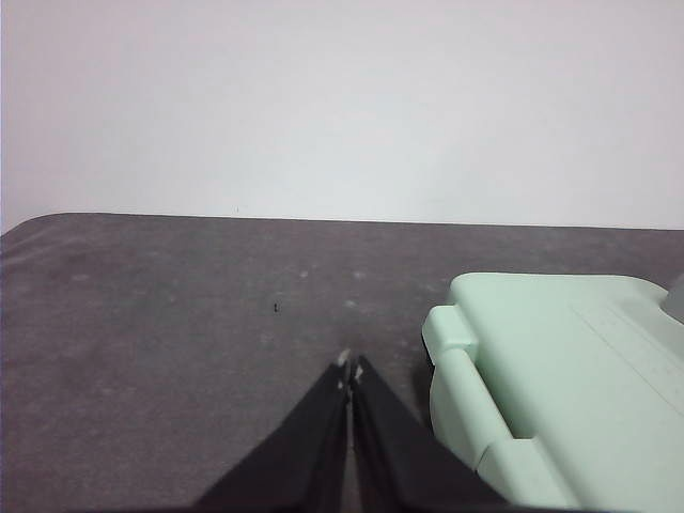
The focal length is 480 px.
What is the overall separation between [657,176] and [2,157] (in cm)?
95.4

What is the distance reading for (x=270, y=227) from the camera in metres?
0.700

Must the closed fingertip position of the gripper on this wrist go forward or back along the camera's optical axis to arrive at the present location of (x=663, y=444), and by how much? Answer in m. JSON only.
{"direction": "forward", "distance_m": 0.087}

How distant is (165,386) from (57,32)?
49.3cm

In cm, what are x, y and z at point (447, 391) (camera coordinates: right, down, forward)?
(5.6, 7.8, 27.9)

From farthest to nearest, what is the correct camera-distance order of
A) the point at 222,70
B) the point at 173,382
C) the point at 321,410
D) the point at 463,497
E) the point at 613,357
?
the point at 222,70 > the point at 173,382 > the point at 613,357 > the point at 321,410 > the point at 463,497

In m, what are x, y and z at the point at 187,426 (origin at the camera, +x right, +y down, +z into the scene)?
(-0.108, 0.114, 0.325)

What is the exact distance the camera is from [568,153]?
2.413 ft

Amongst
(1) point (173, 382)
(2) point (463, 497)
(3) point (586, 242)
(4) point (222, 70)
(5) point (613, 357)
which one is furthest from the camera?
(3) point (586, 242)

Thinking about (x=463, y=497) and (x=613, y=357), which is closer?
(x=463, y=497)

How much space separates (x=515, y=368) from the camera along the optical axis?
262mm

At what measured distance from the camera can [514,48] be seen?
26.12 inches

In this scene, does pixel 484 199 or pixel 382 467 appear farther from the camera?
pixel 484 199

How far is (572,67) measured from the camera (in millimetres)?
682

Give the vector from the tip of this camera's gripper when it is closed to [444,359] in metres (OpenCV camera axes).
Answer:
(0.056, 0.033, 0.172)

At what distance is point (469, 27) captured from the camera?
2.119 ft

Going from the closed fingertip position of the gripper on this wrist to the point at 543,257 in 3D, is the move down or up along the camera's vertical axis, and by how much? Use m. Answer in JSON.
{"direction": "up", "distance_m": 0.030}

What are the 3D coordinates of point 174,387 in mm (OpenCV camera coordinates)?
(-130, 97, 362)

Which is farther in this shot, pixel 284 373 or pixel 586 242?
pixel 586 242

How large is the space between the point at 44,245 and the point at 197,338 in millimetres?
303

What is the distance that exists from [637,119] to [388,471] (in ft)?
2.652

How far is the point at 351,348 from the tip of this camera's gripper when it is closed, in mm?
303

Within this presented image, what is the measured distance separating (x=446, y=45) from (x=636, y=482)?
59.3cm

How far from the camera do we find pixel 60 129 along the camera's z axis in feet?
2.119

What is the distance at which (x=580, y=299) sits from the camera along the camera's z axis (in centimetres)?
33.9

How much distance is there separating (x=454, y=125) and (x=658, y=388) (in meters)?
0.522

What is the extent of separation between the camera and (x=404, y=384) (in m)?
0.381
